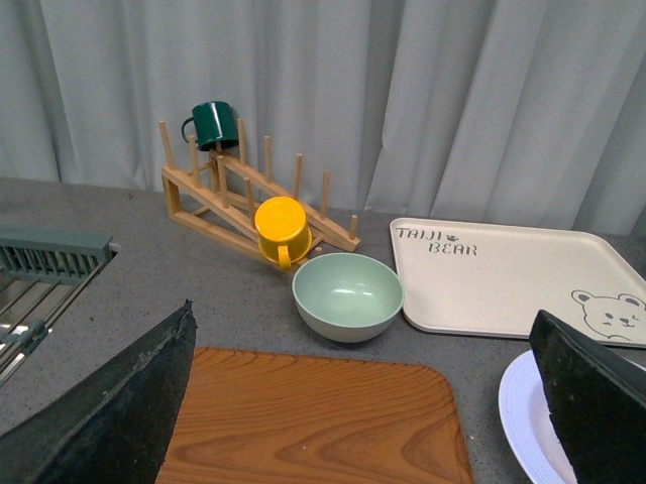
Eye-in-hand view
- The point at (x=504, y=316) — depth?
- ~54.5 centimetres.
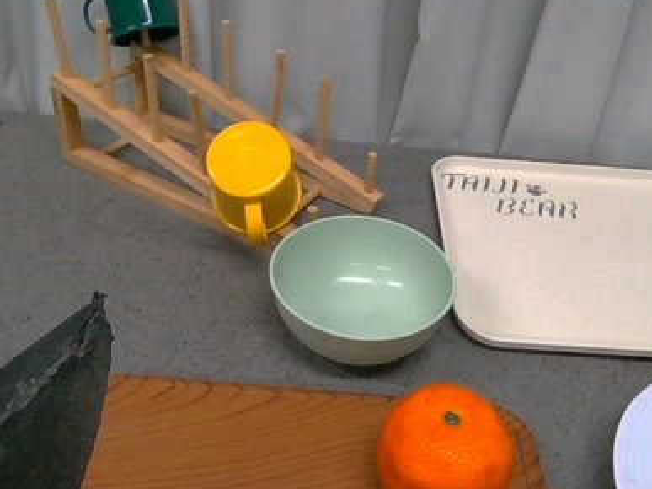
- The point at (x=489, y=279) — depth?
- ~58.3 centimetres.
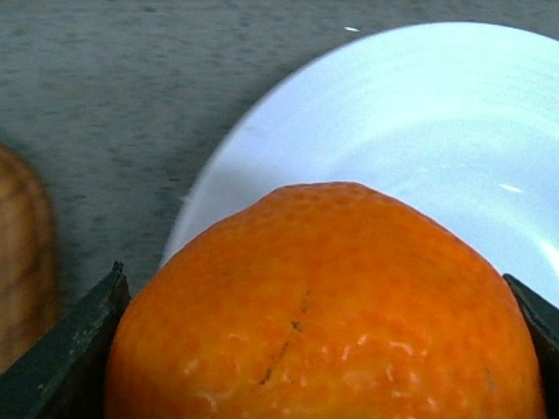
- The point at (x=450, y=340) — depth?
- ~6.9 centimetres.
